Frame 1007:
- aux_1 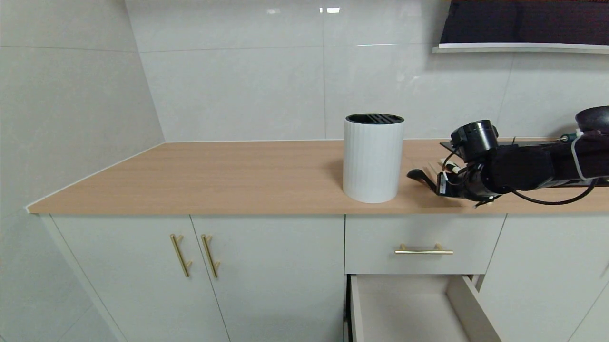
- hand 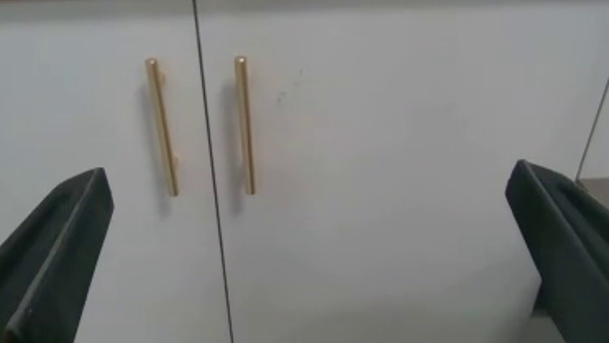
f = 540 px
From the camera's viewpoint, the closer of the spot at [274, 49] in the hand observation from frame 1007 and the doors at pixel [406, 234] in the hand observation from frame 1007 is the spot at [274, 49] in the hand observation from frame 1007.
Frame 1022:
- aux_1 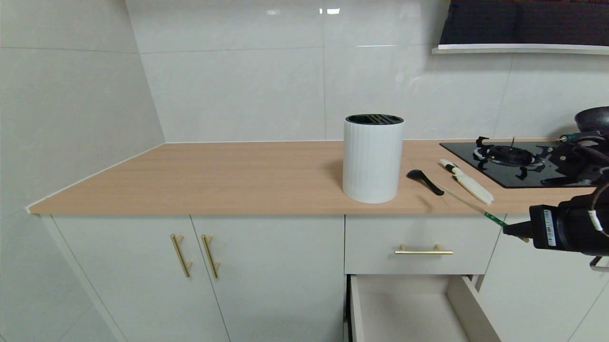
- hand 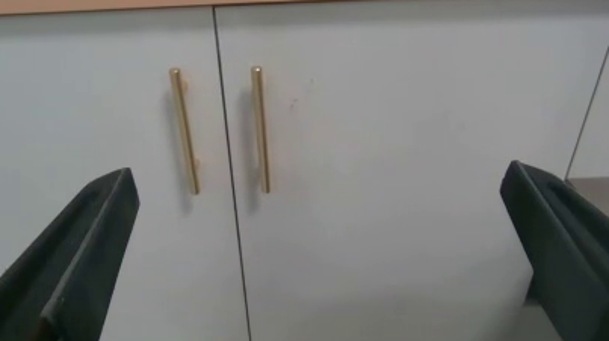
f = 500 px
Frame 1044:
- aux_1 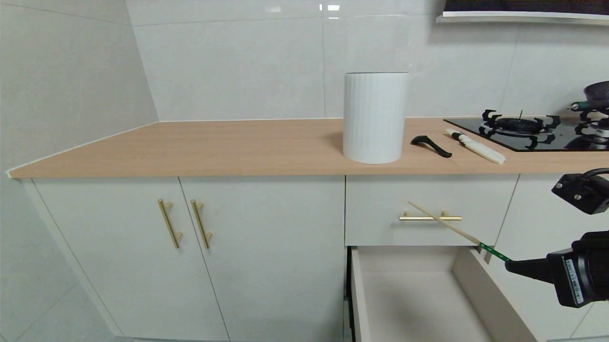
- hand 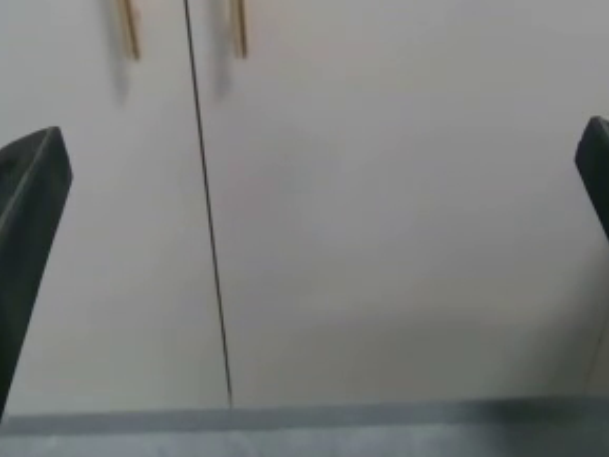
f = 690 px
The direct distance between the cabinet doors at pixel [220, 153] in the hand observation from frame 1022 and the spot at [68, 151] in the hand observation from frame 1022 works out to 16.6 centimetres.
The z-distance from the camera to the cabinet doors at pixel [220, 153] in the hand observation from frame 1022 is 54.8 centimetres.
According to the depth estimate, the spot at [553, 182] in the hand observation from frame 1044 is 61.6 centimetres from the camera.
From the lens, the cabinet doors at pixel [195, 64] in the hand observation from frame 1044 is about 52.2 centimetres away.
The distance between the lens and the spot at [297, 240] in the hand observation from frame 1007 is 61.7 centimetres.
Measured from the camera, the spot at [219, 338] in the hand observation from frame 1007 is 69.5 centimetres away.
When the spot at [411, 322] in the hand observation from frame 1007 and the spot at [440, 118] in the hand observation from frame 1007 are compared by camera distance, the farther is the spot at [411, 322] in the hand observation from frame 1007.
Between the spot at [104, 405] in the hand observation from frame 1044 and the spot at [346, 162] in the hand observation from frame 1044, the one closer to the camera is the spot at [346, 162] in the hand observation from frame 1044.
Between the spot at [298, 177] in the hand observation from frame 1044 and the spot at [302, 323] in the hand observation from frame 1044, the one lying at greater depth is the spot at [302, 323] in the hand observation from frame 1044.
